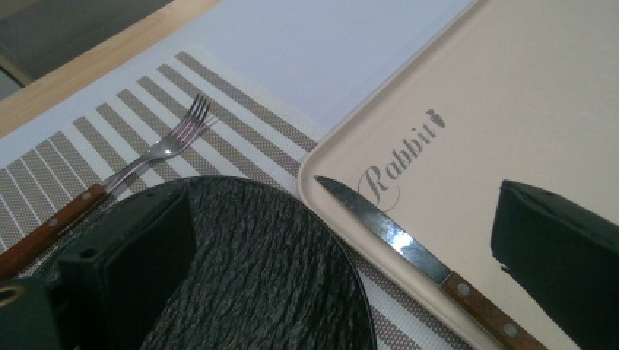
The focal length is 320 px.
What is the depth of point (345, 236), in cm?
19.5
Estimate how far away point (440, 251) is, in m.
0.195
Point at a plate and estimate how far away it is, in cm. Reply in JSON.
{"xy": [269, 295], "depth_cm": 18.3}
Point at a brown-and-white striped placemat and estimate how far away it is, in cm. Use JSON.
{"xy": [260, 137], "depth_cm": 25.9}
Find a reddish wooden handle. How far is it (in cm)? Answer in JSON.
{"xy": [495, 321], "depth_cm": 16.4}
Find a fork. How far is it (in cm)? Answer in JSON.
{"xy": [22, 253], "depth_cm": 21.2}
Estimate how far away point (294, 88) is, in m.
0.286
